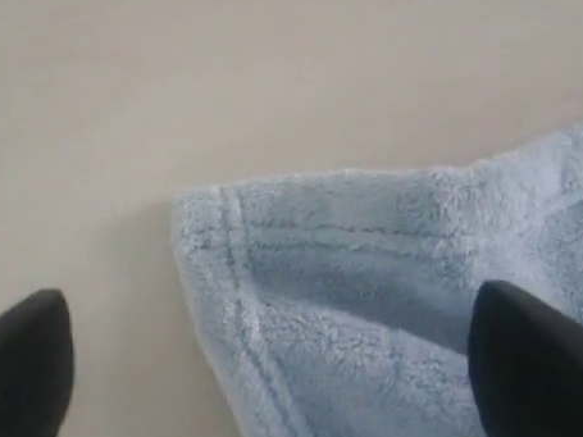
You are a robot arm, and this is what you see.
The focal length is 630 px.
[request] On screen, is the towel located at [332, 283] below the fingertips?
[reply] no
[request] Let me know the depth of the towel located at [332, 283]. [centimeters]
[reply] approx. 19.6 centimetres
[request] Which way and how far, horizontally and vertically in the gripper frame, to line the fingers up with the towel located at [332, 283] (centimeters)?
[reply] 1.7 centimetres to the right, 2.4 centimetres down
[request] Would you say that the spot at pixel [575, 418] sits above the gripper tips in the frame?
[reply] no
